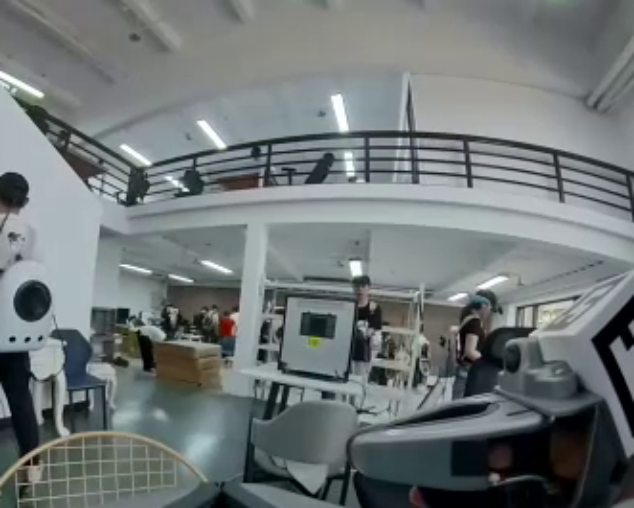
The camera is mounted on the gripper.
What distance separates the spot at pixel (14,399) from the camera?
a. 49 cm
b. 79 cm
b.
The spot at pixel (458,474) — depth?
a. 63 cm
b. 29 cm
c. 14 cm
c.
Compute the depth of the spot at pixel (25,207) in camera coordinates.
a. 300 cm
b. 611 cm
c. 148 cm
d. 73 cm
c.
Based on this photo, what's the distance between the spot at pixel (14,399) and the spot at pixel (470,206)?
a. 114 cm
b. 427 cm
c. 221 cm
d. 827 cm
b.
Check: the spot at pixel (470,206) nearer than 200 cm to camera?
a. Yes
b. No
b.
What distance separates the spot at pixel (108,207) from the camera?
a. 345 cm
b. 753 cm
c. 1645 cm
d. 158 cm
a.
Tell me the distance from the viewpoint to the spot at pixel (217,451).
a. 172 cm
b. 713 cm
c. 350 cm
a.
